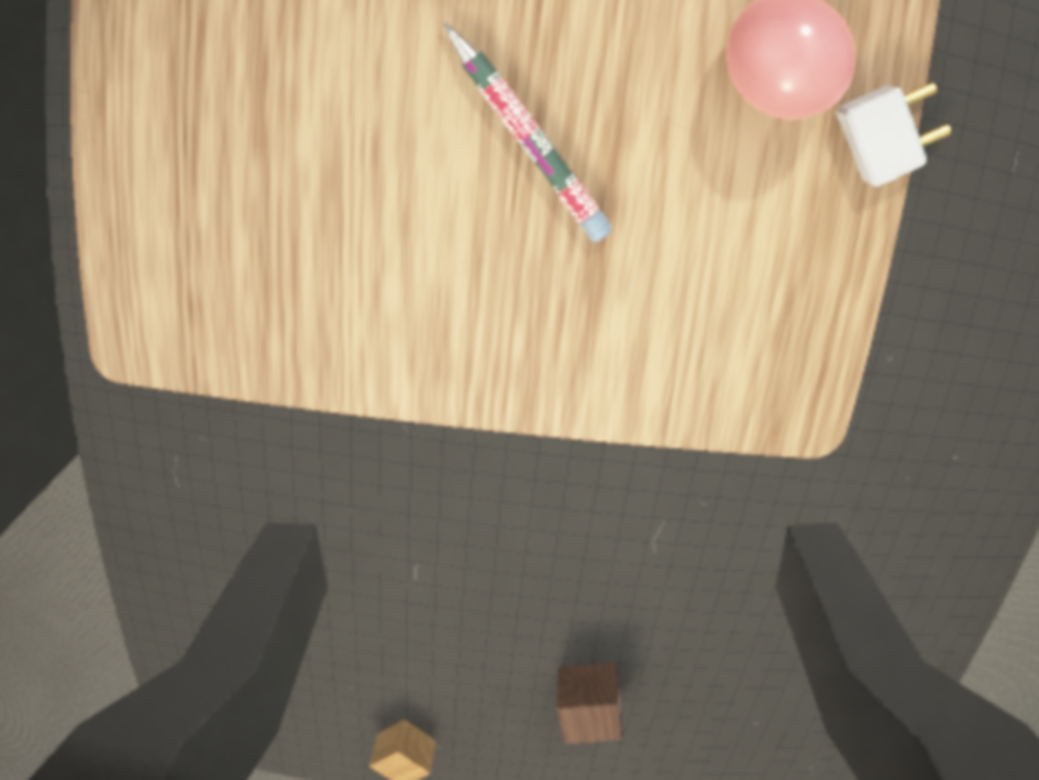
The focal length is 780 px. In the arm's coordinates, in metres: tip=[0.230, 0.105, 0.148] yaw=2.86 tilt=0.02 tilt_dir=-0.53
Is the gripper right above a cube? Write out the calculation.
Cube: pixel (590, 703)
Where the gripper would land: (564, 196)
Gap right in the image: about 0.016 m
Gap up in the image: about -0.264 m
Image right, in the arm's axes = (cos(yaw), sin(yaw)) = (cos(2.86), sin(2.86)) = (-0.961, 0.278)
Image up, in the arm's axes = (-sin(yaw), cos(yaw)) = (-0.278, -0.961)
Move = gap right * image right + gap up * image up = 0.016 * (-0.961, 0.278) + (-0.264) * (-0.278, -0.961) = (0.058, 0.258) m
Goal = tip + move = (0.230, 0.105) + (0.058, 0.258) = (0.288, 0.363) m
Length of the move = sqrt(0.058^2 + 0.258^2) = 0.264 m
Lined up (within 0.02 m)? 0.264 >= 0.02, so no
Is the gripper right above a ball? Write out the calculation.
Ball: pixel (791, 54)
Where the gripper would land: (564, 196)
Gap right in the image: about 0.078 m
Gap up in the image: about 0.060 m
Image right, in the arm's axes = (cos(yaw), sin(yaw)) = (cos(2.86), sin(2.86)) = (-0.961, 0.278)
Image up, in the arm's axes = (-sin(yaw), cos(yaw)) = (-0.278, -0.961)
Move = gap right * image right + gap up * image up = 0.078 * (-0.961, 0.278) + 0.060 * (-0.278, -0.961) = (-0.092, -0.036) m
Goal = tip + move = (0.230, 0.105) + (-0.092, -0.036) = (0.138, 0.069) m
Length of the move = sqrt((-0.092)^2 + (-0.036)^2) = 0.099 m
Lined up (within 0.02 m)? 0.099 >= 0.02, so no
